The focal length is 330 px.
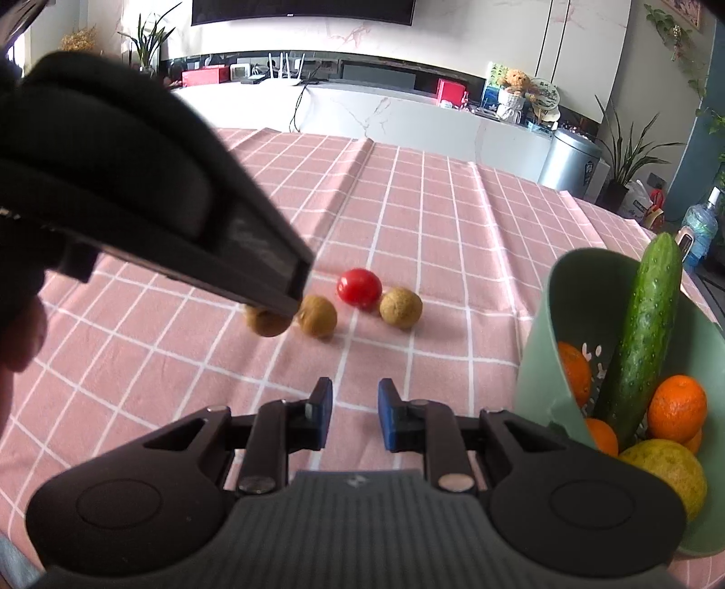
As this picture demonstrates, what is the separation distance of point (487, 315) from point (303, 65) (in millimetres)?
1818

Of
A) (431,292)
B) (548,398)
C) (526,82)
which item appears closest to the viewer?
(548,398)

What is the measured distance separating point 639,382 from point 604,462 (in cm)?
13.8

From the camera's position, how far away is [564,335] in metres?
0.20

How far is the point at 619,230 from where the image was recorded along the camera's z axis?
41.9cm

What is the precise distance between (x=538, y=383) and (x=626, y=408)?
88mm

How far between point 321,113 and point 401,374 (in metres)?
1.61

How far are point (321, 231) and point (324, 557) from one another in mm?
268

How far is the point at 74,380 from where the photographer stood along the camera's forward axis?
15.4 cm

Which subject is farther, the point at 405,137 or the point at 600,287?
the point at 405,137

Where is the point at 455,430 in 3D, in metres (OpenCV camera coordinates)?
(0.025, 0.031, 0.080)

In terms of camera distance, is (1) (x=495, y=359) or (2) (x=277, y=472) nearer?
(2) (x=277, y=472)

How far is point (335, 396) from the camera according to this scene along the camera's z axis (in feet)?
0.59

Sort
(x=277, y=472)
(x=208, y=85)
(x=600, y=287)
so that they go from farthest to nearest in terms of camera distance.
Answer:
(x=208, y=85) → (x=600, y=287) → (x=277, y=472)

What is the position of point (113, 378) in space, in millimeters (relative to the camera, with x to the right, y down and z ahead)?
(-146, 44, 162)

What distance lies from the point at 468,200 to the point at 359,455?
0.33 meters

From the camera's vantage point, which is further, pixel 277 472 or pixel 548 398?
pixel 548 398

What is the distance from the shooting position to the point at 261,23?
1.32 metres

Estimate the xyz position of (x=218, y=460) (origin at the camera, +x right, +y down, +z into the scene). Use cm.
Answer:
(-3.3, 3.7, 7.0)

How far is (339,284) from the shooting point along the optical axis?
22.1 cm

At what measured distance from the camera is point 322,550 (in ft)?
0.13

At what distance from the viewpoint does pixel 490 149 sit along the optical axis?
4.780ft

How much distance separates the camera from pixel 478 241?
312mm
